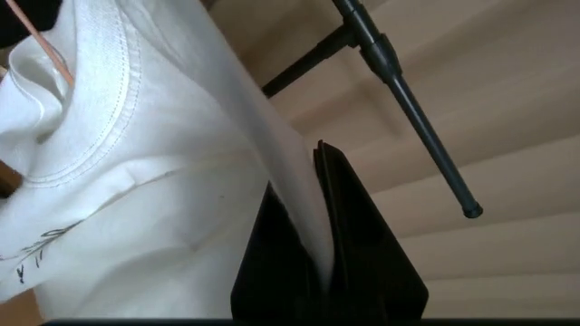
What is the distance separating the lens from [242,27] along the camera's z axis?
658 mm
